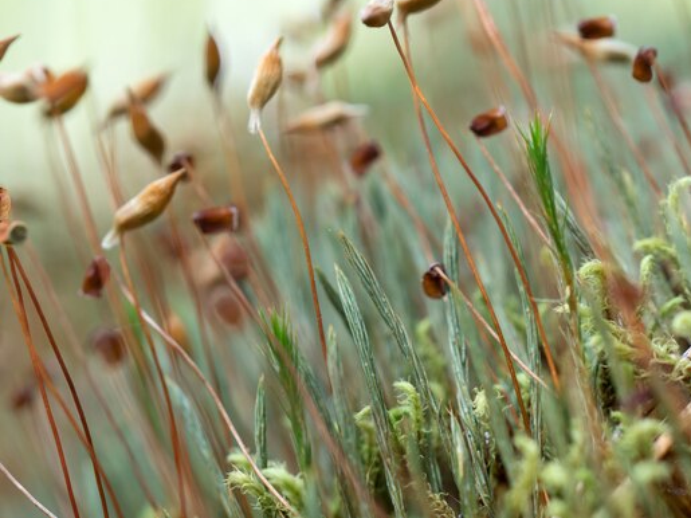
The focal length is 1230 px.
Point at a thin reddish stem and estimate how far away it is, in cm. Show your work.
Location: (456, 223)
Opposite edges: (388, 22), (529, 432)
Size in pixels = sqrt((529 - 388)**2 + (432 - 22)**2) = 434 px
Real size ~ 2.8 cm
Depth = focal length * real size / size in pixels = 1230 * 2.8 / 434 = 7.9 cm
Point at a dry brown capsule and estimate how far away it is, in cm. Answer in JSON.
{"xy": [264, 83], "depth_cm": 9.0}
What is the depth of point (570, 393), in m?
0.08
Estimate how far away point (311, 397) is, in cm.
8.2
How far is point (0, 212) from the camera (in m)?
0.08
